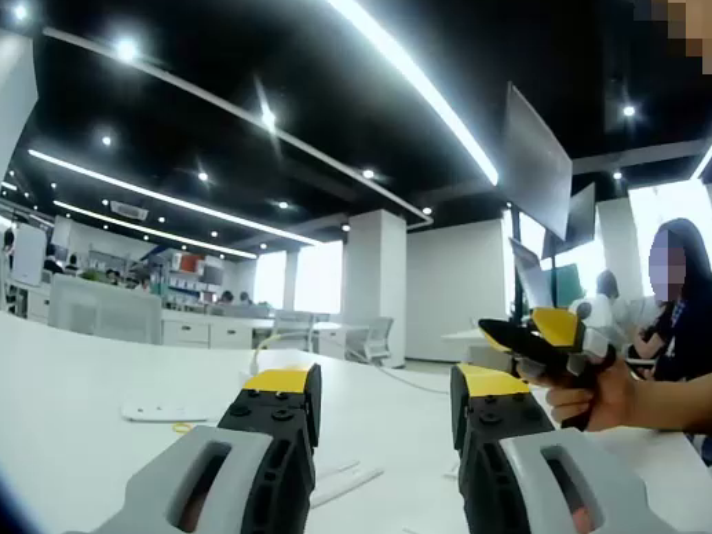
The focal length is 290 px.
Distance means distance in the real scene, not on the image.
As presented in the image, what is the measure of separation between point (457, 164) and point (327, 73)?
2142 millimetres

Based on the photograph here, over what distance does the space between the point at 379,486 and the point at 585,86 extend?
3.26 m

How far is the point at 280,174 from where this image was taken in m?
3.91

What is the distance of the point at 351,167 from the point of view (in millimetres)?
3685

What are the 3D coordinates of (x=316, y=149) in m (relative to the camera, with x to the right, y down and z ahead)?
(-0.485, -1.358, 3.196)

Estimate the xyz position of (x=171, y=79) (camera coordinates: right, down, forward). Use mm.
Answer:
(-1652, -1558, 1753)

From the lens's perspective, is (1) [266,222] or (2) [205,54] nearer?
(2) [205,54]

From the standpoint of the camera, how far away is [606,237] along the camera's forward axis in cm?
347.1

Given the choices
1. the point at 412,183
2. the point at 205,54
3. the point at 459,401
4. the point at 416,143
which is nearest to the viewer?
the point at 459,401

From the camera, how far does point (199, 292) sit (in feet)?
18.03

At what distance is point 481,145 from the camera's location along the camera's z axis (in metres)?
2.92

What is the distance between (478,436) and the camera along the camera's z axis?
6.4cm

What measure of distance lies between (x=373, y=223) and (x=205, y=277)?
3.73 m

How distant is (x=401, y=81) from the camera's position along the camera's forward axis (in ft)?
7.39

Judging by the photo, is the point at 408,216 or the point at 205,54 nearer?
the point at 205,54

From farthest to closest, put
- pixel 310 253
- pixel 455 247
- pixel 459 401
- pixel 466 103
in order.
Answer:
pixel 310 253 > pixel 455 247 > pixel 466 103 > pixel 459 401

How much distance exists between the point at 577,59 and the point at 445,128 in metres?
1.68

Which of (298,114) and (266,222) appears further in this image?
(266,222)

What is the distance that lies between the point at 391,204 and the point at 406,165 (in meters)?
1.17

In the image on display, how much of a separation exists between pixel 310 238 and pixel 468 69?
464.1 centimetres

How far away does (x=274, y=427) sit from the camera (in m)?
0.07

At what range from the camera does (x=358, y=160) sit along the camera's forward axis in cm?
357.7

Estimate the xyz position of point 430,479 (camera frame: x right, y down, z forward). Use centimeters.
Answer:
(7.3, 23.1, 24.6)
